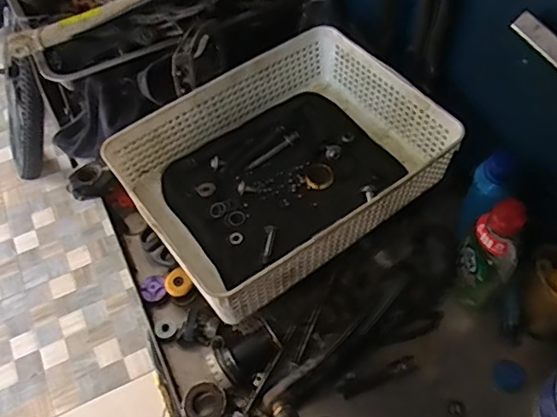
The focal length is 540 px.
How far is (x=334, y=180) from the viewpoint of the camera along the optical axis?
2.068ft

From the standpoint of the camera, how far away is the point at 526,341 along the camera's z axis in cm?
57.9

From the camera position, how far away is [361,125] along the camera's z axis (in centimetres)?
68.2

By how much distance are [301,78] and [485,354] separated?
40.7cm

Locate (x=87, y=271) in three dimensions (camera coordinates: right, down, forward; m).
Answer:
(-0.570, 0.188, 1.614)

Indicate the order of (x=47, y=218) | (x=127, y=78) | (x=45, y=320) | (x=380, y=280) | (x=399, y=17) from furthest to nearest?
(x=47, y=218) > (x=45, y=320) > (x=127, y=78) > (x=399, y=17) > (x=380, y=280)

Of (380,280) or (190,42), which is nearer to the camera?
(380,280)

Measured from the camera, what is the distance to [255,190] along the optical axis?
63.1cm

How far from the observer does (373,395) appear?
0.554 meters

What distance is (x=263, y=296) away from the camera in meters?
0.535

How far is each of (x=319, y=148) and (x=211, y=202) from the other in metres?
0.149

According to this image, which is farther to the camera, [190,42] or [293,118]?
[293,118]

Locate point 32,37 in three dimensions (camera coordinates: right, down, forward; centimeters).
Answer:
(-30.1, -21.0, 66.1)

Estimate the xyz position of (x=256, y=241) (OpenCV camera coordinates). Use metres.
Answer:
(-0.024, 0.036, 0.594)

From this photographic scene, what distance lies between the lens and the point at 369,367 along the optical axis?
56.3cm

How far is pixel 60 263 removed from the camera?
1.612 m

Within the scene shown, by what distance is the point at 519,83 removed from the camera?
0.522 meters

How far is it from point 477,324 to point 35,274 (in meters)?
1.387

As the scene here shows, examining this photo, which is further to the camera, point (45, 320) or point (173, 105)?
point (45, 320)

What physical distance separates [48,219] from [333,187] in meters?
1.348

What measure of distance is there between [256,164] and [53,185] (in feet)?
4.353

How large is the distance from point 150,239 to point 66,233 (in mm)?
1193

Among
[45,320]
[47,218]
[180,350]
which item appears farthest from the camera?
[47,218]
